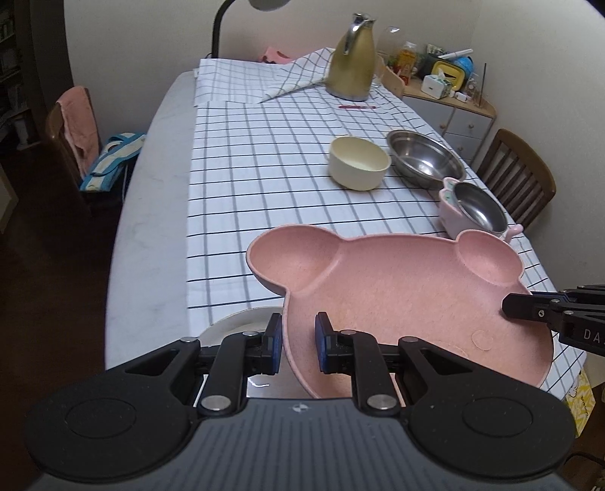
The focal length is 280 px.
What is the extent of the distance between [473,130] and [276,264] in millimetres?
1354

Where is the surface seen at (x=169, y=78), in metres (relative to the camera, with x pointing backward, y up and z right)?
(-0.897, 0.701, -0.519)

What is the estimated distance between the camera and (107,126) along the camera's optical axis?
0.943 m

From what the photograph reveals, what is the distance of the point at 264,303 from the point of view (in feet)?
1.117

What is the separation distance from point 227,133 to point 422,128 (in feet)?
1.834

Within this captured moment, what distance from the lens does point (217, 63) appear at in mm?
716

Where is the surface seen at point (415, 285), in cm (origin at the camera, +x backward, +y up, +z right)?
(-20.7, -2.6, 9.1)

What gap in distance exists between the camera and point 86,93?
29.06 inches

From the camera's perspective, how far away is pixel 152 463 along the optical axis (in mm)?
37

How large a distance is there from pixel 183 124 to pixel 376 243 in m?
0.577

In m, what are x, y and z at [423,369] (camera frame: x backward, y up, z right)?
(-0.072, -0.034, 0.036)

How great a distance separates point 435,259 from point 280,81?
777 mm

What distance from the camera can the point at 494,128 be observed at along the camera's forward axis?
1051 mm

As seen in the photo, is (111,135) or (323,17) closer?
(323,17)

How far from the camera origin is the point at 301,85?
2.477 ft

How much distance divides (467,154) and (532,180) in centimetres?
40.0

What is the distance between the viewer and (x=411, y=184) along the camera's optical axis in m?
0.538

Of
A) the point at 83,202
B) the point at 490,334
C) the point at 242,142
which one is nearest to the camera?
the point at 490,334

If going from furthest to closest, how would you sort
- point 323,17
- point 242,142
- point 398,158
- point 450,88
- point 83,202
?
1. point 450,88
2. point 323,17
3. point 83,202
4. point 242,142
5. point 398,158

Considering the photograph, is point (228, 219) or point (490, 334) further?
point (228, 219)

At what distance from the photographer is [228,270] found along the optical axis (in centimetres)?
36.2

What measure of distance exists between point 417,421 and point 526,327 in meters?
0.198

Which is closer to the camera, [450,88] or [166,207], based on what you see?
[166,207]
